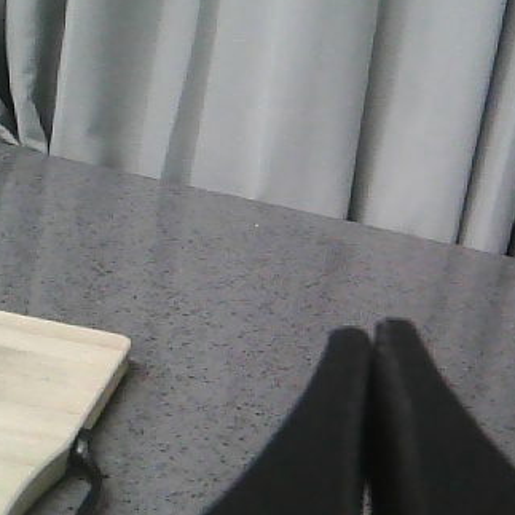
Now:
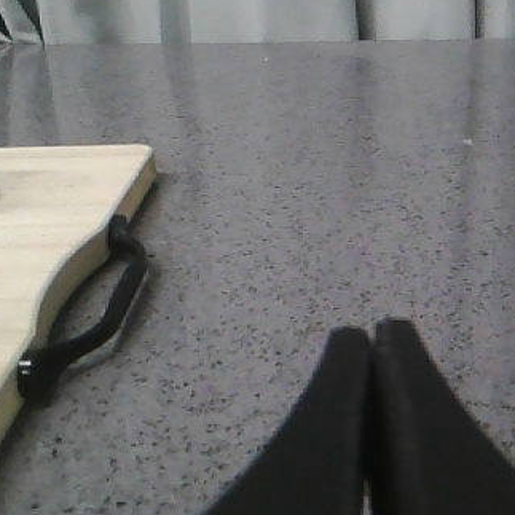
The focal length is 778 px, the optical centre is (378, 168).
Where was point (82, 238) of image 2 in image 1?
[47, 457]
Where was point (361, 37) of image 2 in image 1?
[349, 217]
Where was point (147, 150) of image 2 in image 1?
[126, 343]
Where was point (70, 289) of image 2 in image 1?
[23, 513]
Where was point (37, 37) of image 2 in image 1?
[44, 147]
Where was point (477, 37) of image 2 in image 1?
[457, 243]
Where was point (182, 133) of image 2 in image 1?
[161, 309]
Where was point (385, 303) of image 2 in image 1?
out of view
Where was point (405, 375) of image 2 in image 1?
on the gripper
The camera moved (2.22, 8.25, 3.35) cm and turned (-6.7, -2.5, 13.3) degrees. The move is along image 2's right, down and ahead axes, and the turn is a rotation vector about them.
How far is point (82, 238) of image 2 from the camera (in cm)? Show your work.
Match in image 1: (47, 457)
Lens distortion: small
With the camera's turn undone = (47, 457) rotated by (6.7, 2.5, -13.3) degrees = (159, 414)
Parallax in y = 414 - 238 = 176 px
Pixels from centre = 414 - 168 = 246 px
Depth = (focal length * move down - pixels from centre * move ahead) / parallax = (778 * 8.25 - 246 * 3.35) / 176 = (6418.5 - 824.1) / 176 = 5594.4 / 176 = 31.8 cm
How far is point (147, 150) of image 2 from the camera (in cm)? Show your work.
Match in image 1: (126, 343)
Lens distortion: small
With the camera's turn undone = (126, 343) rotated by (6.7, 2.5, -13.3) degrees = (203, 296)
Parallax in y = 296 - 150 = 146 px
Pixels from centre = 296 - 168 = 128 px
Depth = (focal length * move down - pixels from centre * move ahead) / parallax = (778 * 8.25 - 128 * 3.35) / 146 = (6418.5 - 428.8) / 146 = 5989.7 / 146 = 41.0 cm
